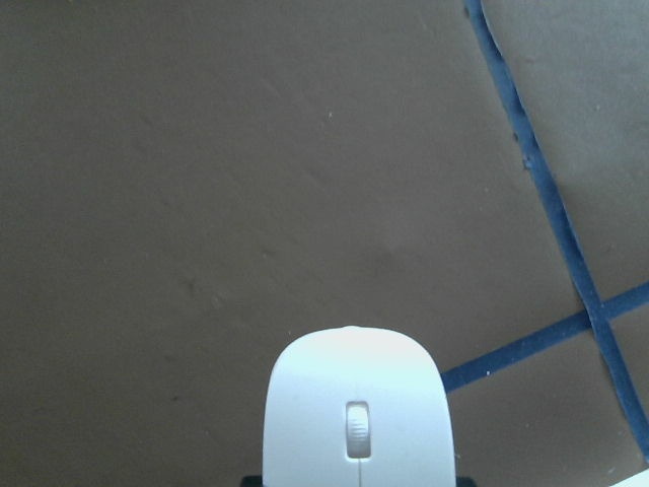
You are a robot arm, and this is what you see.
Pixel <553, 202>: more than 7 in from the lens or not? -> yes
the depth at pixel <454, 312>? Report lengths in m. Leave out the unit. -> 0.235
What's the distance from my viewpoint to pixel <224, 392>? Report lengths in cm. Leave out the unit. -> 22.4
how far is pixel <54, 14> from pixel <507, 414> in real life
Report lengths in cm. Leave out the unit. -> 29.7
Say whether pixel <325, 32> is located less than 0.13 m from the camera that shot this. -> no
